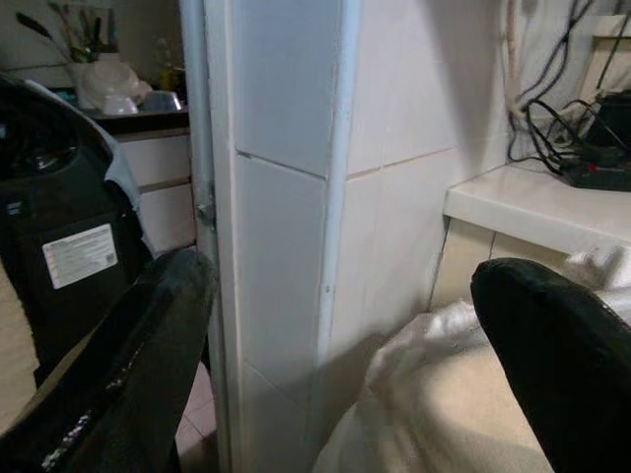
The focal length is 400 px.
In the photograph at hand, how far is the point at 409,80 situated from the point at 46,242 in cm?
34.8

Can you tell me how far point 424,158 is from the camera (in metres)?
0.406

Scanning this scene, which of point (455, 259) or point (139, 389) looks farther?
point (455, 259)

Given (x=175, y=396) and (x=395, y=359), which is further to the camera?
(x=395, y=359)

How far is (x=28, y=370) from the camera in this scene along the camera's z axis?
36.3cm

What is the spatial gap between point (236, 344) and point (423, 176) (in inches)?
11.45

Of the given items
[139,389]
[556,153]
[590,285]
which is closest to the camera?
[139,389]

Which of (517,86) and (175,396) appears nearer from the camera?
(175,396)

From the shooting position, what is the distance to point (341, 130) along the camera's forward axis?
0.296 metres

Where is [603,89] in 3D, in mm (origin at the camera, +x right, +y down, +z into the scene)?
(535, -257, 731)

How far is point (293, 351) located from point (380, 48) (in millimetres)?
294

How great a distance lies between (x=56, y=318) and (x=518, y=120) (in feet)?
2.012

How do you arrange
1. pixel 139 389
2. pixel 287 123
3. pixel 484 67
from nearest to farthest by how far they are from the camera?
1. pixel 139 389
2. pixel 287 123
3. pixel 484 67

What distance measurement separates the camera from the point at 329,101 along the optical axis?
291 millimetres

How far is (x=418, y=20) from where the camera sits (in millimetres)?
318

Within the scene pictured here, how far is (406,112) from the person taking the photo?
0.351 m

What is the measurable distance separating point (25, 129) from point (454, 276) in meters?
0.528

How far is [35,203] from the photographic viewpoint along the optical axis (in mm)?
342

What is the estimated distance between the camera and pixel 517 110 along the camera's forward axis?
54.9 cm

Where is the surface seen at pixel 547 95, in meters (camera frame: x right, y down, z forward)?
(0.356, -0.203, 0.604)

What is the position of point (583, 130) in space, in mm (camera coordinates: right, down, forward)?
(459, -167, 675)

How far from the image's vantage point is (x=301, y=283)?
372mm

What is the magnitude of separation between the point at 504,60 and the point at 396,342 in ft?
1.227
